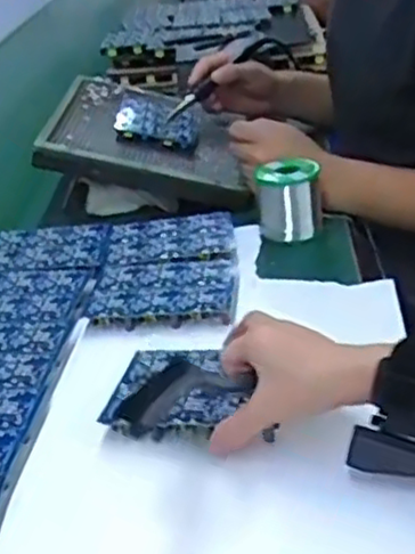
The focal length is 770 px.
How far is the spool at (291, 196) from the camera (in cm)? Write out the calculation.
Edge pixels: (286, 159), (286, 244)
Physical size ≈ 8.9 cm
Size in the image = 244 − 159 = 85 px
Distance from the camera = focal length × physical size / size in the image = 770 × 8.9 / 85 = 80.6 cm
